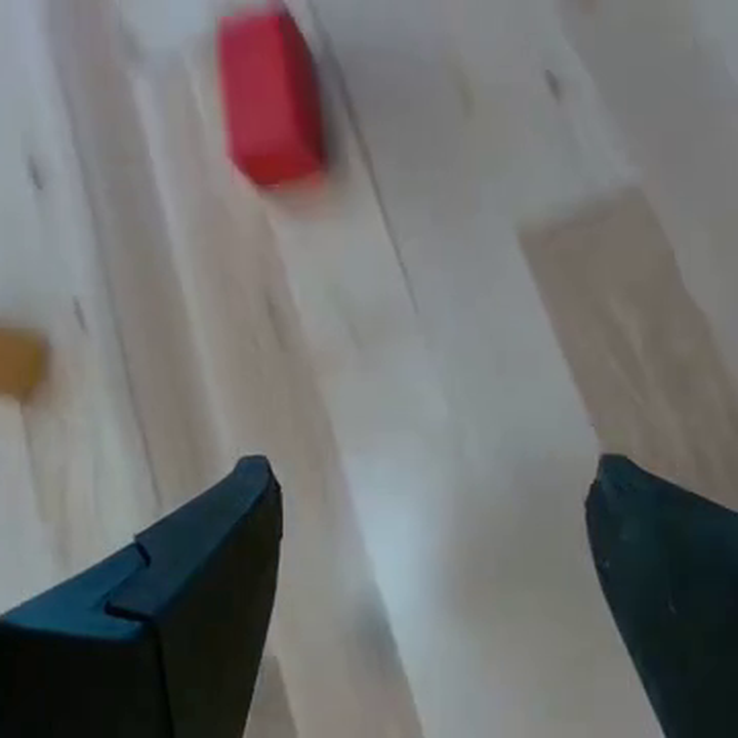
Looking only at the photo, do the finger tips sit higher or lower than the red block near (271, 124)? lower
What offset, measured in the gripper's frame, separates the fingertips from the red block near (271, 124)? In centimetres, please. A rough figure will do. 5 centimeters to the left, then 6 centimeters up, then 16 centimeters forward
